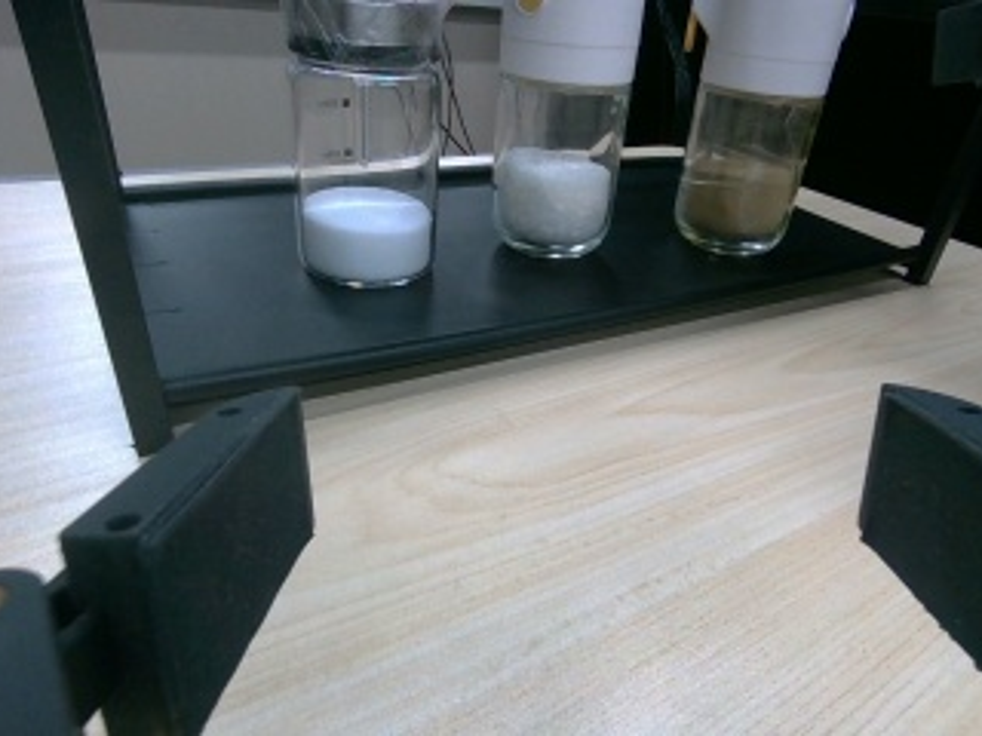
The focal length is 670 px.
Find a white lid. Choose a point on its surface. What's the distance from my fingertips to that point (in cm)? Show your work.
Where the fingertips would meet: at (587, 412), depth ≈ 11.4 cm
White lid: at (771, 38), depth ≈ 28.9 cm
Forward = object depth − fingertip depth = 28.9 − 11.4 = 17.5 cm
Right of the fingertips ≈ 9.6 cm
Down from the fingertips ≈ -15.2 cm
Straight-line distance = √(forward² + right² + down²) = √(17.5² + 9.6² + (-15.2)²) = 25.1 cm
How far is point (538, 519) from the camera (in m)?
0.185
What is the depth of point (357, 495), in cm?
18.6
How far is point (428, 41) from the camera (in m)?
0.241
